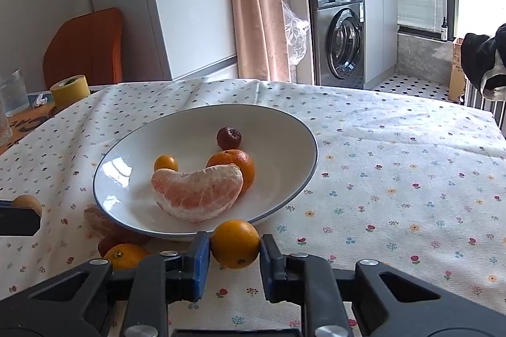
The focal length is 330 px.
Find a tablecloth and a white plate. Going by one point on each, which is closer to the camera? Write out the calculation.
Tablecloth: pixel (401, 180), depth ≈ 27.6 cm
White plate: pixel (124, 153), depth ≈ 32.4 cm
Compare the depths: 27.6 < 32.4
Closer: tablecloth
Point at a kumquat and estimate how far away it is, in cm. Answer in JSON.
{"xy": [166, 163], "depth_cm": 30.8}
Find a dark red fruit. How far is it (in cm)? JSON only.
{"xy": [229, 137], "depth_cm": 33.6}
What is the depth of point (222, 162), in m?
0.273
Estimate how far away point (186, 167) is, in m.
0.331
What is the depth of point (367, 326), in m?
0.071
